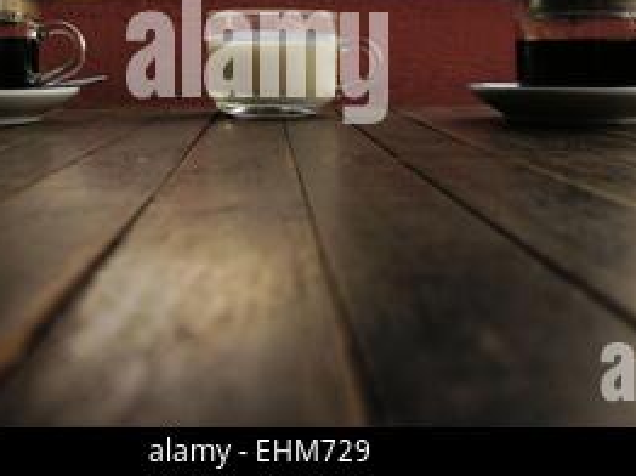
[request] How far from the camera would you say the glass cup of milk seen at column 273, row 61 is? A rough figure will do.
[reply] ~81 centimetres.
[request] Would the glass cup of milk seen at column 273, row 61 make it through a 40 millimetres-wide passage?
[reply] No.
